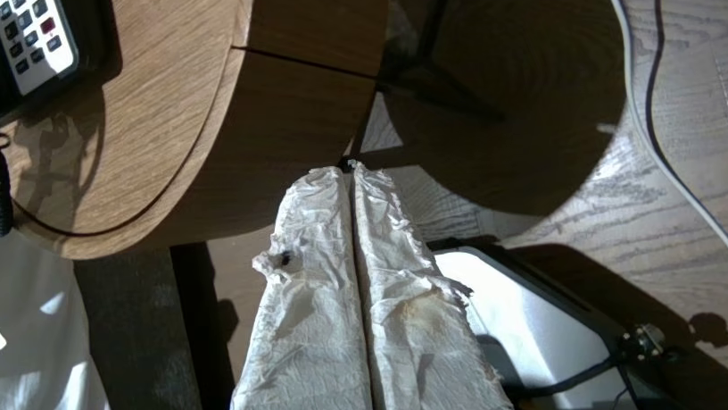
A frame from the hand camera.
Operator: The spot at pixel (170, 347) is how far from the camera (centimeters)? Round it.
Robot: 103 centimetres
Operator: From where this photo was taken, how far away is the spot at pixel (225, 370) (centimeters)? Round it.
Robot: 114 centimetres
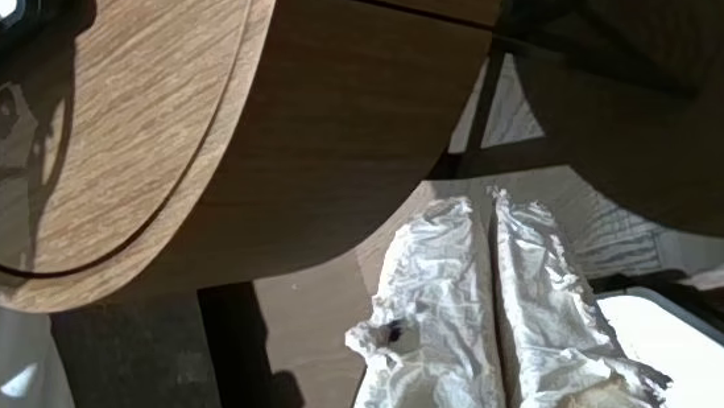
Operator: The spot at pixel (362, 41) is how far from the camera (centimeters)? Round it.
Robot: 36 centimetres
Operator: From where this photo was taken, how far away is the spot at pixel (553, 110) (centimeters)? Round it.
Robot: 94 centimetres
